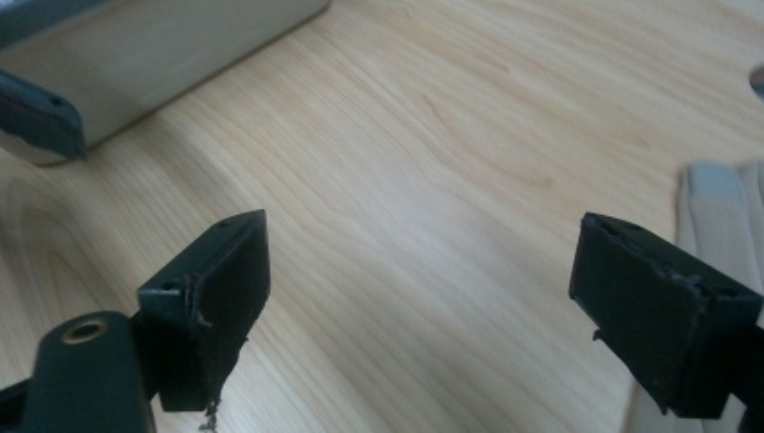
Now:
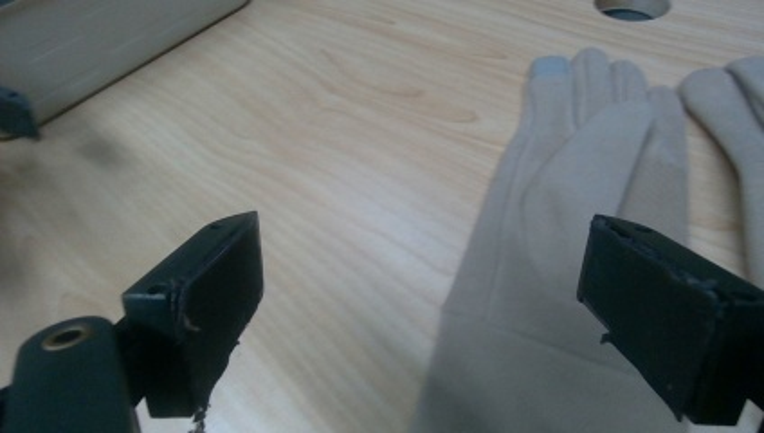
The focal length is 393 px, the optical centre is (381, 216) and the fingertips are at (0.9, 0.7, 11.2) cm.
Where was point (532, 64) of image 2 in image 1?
[687, 167]
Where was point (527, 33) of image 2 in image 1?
[671, 114]
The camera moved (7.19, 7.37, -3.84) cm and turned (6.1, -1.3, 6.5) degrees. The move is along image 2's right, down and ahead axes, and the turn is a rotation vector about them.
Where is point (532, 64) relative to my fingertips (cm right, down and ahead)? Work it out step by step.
Match in image 1: (687, 167)
Lens distortion: small
Without the rotation = (687, 167) rotated by (-6.1, 1.3, -6.5) degrees = (692, 174)
Disparity in x = 692 - 532 = 160 px
Pixels from centre = 692 - 381 = 311 px
Depth = (focal length · move right - pixels from centre · move ahead) / disparity = (393 · 7.19 - 311 · (-3.84)) / 160 = (2825.67 - (-1194.24)) / 160 = 4019.91 / 160 = 25.1 cm
Right of the camera = (x - centre x) · depth / focal length = (532 - 381) · 25.1 / 393 = 9.6 cm
Down from the camera = (y - centre y) · depth / focal length = (64 - 216) · 25.1 / 393 = -9.7 cm
Offset = (right, down, depth) - fingertips = (9.6, -9.7, 25.1) - (0.9, 0.7, 11.2) = (8.7, -10.4, 13.9) cm
Between the fingers? no
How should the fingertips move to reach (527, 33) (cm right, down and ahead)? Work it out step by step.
Match in image 1: (671, 114)
Lens distortion: small
Without the rotation = (671, 114) rotated by (-6.1, 1.3, -6.5) degrees = (666, 124)
Disparity in x = 666 - 527 = 139 px
Pixels from centre = 666 - 381 = 285 px
Depth = (focal length · move right - pixels from centre · move ahead) / disparity = (393 · 7.19 - 285 · (-3.84)) / 139 = (2825.67 - (-1094.4)) / 139 = 3920.07 / 139 = 28.2 cm
Right of the camera = (x - centre x) · depth / focal length = (527 - 381) · 28.2 / 393 = 10.5 cm
Down from the camera = (y - centre y) · depth / focal length = (33 - 216) · 28.2 / 393 = -13.1 cm
Offset = (right, down, depth) - fingertips = (10.5, -13.1, 28.2) - (0.9, 0.7, 11.2) = (9.6, -13.8, 17.0) cm
Between the fingers? no
